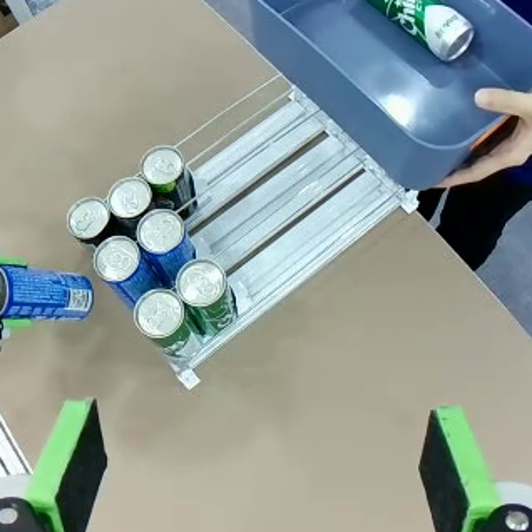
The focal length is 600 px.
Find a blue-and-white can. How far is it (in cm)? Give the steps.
Position in the image: (22, 293)
Endpoints: (35, 319), (38, 270)
Apparent size = √((38 - 35)² + (319 - 270)²) = 49 px
True size ≈ 4.8 cm
Depth = focal length · true size / apparent size = 600 · 4.8 / 49 = 58.8 cm
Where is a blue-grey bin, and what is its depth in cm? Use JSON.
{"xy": [382, 72], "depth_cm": 62.6}
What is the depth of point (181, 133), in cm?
84.8
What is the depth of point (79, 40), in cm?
93.2
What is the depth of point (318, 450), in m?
0.674
